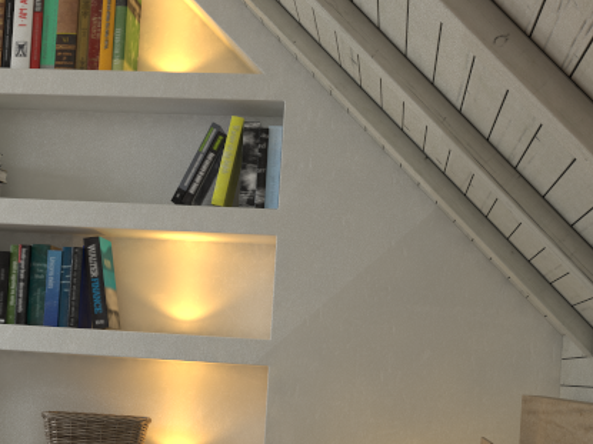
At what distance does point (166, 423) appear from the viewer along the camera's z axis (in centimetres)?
327

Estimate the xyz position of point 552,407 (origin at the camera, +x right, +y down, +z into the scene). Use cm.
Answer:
(46, 33, 228)

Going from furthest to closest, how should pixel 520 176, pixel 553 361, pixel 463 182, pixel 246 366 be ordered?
pixel 246 366 → pixel 553 361 → pixel 463 182 → pixel 520 176

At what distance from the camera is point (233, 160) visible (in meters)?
3.16

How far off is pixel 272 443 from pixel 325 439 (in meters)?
0.13

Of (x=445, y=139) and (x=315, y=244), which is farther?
(x=315, y=244)

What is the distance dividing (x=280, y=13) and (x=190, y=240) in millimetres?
845

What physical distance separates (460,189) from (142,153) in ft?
3.54

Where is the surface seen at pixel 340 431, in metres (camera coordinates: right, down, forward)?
(0.11, 0.51, 3.03)

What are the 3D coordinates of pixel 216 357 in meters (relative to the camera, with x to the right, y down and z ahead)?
(-0.20, 0.33, 3.08)

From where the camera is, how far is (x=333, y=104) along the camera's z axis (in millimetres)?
3132

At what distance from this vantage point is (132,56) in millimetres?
3315

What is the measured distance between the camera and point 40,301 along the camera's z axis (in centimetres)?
318

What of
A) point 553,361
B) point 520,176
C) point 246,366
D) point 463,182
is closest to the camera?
point 520,176

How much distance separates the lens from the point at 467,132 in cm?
200

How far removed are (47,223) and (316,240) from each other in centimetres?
68

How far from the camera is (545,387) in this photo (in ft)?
9.88

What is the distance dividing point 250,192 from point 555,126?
178 cm

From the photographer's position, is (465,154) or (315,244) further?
(315,244)

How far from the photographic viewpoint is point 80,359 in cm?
331

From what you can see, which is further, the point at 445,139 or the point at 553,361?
the point at 553,361

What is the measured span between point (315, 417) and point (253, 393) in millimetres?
272

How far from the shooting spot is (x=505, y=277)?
3.05m
